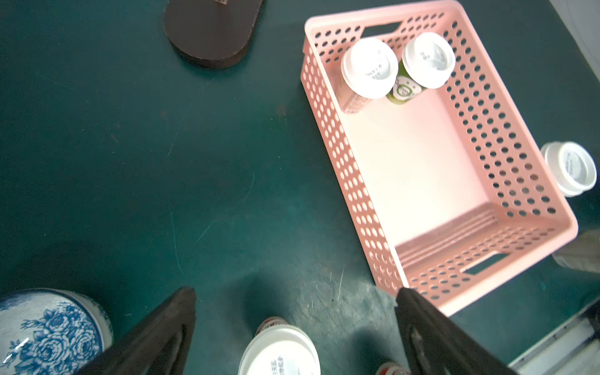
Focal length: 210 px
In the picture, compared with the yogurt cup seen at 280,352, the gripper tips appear higher.
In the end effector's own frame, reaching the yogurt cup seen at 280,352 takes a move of 14 mm left, 112 mm down and 35 mm forward.
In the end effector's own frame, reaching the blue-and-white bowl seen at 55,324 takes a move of 236 mm left, 122 mm down and 61 mm forward.
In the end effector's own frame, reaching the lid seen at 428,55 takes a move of 177 mm right, 102 mm up and 260 mm forward.
